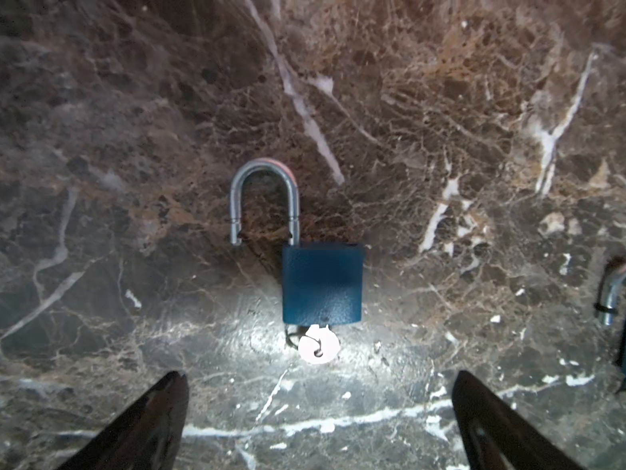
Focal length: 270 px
Which of the small dark padlock at [322, 283] or the silver shackle at [260, 164] sits with a smaller gap to the image's lower border?
The small dark padlock.
Scanning the photo bottom row first and moving up, which gets encountered later, the silver shackle at [260, 164] or the small dark padlock at [322, 283]?
The silver shackle.
